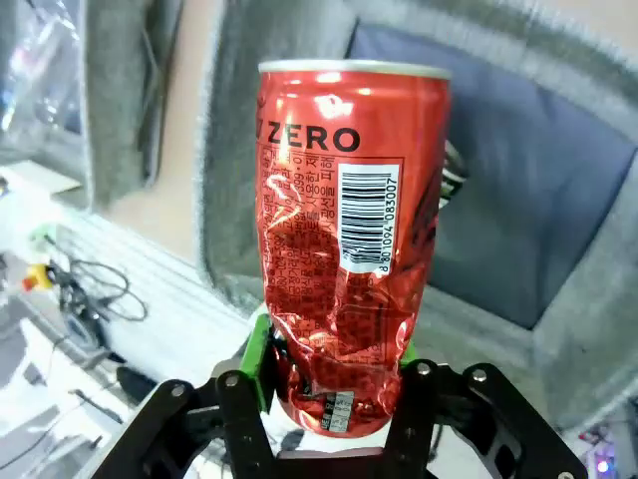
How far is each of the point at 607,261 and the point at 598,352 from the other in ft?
0.206

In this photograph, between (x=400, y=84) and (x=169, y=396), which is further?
(x=169, y=396)

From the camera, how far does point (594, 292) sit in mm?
203

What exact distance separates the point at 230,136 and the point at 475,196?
0.524 ft

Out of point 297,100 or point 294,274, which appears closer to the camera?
point 297,100

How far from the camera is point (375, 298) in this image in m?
0.099

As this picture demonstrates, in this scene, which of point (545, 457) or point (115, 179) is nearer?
point (545, 457)

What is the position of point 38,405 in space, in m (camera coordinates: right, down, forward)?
(-0.663, 0.375, 0.608)

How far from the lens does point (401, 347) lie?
107mm

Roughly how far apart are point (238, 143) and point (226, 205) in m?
0.041

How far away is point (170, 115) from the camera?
0.290 metres

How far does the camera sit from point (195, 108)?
0.279 metres

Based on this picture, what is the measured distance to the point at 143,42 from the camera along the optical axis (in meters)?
0.225

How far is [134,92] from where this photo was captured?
0.243 m

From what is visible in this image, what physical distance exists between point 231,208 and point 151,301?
0.510m

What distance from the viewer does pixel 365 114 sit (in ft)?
0.255

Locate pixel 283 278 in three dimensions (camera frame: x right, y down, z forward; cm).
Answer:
(-1.0, 0.9, 10.3)

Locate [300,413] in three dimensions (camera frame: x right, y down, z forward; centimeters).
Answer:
(-0.7, 5.9, 11.9)

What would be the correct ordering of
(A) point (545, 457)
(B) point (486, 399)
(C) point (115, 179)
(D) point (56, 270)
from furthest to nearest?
(D) point (56, 270)
(C) point (115, 179)
(B) point (486, 399)
(A) point (545, 457)

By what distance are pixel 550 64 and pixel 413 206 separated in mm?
172

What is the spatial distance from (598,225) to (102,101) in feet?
1.181

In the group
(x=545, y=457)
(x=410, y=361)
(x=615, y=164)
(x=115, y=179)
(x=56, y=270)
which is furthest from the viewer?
(x=56, y=270)

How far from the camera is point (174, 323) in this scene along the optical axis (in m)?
0.650
